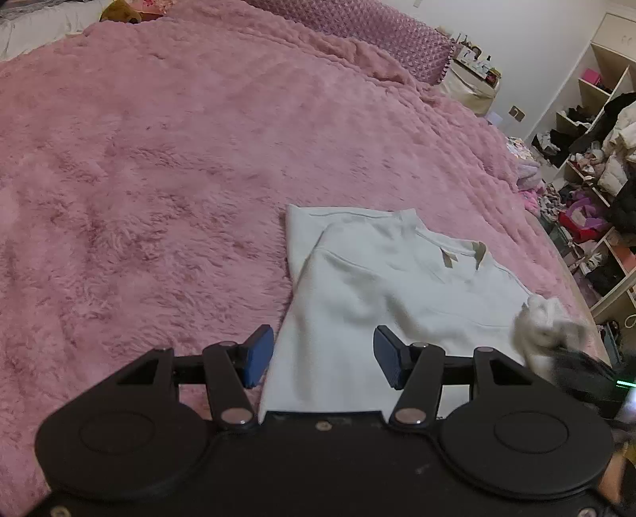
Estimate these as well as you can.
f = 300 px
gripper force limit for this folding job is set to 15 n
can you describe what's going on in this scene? a black gripper with blue-tipped fingers is in front of a bed with a fluffy pink cover. a white long-sleeved top is lying on the bed, partly folded. off to the right there are shelves packed with clothes and other stuff.
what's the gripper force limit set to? 15 n
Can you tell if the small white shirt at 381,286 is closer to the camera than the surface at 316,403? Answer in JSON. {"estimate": false}
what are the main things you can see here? bed, pink blanket, white top, headboard, cluttered shelves, gripper
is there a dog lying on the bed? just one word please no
